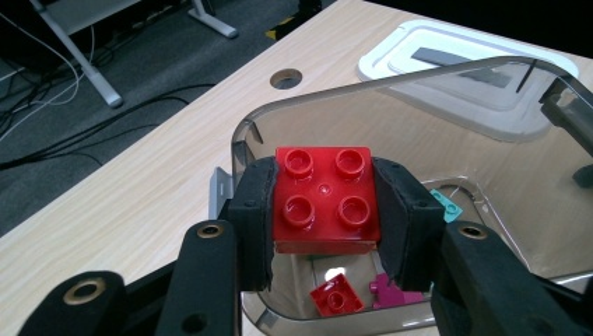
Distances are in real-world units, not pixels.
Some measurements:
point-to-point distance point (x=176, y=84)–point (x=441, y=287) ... 66 inches
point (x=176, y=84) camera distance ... 61 inches
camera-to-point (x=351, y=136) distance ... 10 inches
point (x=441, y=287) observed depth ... 3 inches
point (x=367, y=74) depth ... 17 inches
